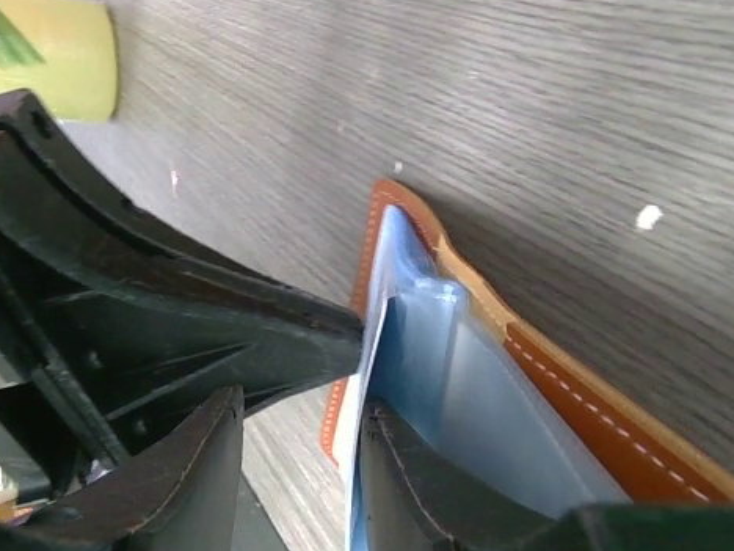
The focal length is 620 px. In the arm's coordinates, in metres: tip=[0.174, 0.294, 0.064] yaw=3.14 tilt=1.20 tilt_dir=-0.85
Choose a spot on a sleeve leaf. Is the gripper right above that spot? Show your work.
Sleeve leaf: at (425, 371)
Where the gripper would land: (452, 385)
Error right in the image ≈ 0.022 m, after correcting for the viewing angle (in raw pixels, the point is left of the landing spot)
Error up in the image ≈ 0.009 m
Image right, in the arm's axes = (cos(yaw), sin(yaw)) = (cos(3.14), sin(3.14)) = (-1.000, 0.002)
Image up, in the arm's axes = (-sin(yaw), cos(yaw)) = (-0.002, -1.000)
Move = error right * image right + error up * image up = 0.022 * (-1.000, 0.002) + 0.009 * (-0.002, -1.000) = (-0.022, -0.009) m
Goal = tip + move = (0.174, 0.294) + (-0.022, -0.009) = (0.152, 0.285) m
Length of the move = sqrt((-0.022)^2 + (-0.009)^2) = 0.024 m
Lined up (within 0.02 m)? 0.024 >= 0.02, so no
